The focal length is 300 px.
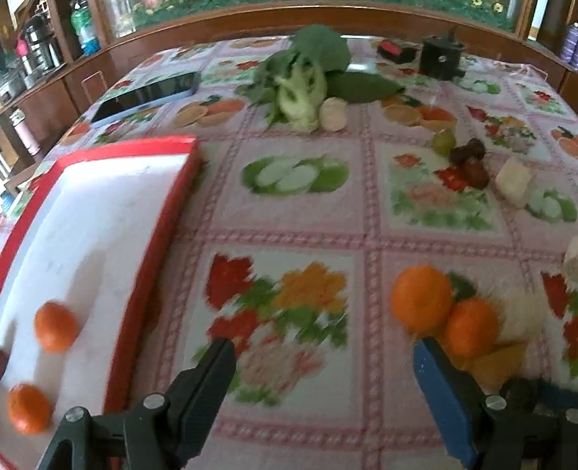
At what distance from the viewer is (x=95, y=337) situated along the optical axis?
0.549 feet

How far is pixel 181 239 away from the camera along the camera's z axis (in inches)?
8.33

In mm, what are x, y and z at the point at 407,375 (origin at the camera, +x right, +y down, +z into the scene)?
(64, 76, 141)

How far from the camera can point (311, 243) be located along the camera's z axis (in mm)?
198

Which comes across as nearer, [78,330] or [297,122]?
[78,330]

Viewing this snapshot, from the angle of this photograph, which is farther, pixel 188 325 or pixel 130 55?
pixel 130 55

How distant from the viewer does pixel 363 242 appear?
19.5 centimetres

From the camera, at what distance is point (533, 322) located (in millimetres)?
126

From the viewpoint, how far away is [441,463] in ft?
0.35

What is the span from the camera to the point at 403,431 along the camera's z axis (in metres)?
0.12

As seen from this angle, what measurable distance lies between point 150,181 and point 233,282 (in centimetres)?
13.9

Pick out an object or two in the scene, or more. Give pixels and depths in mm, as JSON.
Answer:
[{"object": "red-rimmed white tray", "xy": [152, 238], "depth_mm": 174}, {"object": "tablet", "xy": [148, 97], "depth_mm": 361}, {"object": "pale bulb", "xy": [333, 114], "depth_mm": 257}]

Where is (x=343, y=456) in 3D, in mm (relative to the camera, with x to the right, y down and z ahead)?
(25, 111, 119)

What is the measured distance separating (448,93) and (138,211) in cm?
39.1

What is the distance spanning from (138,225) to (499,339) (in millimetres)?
269

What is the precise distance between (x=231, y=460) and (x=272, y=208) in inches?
6.62

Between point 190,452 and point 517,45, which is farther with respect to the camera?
point 517,45

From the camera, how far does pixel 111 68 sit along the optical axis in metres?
1.04
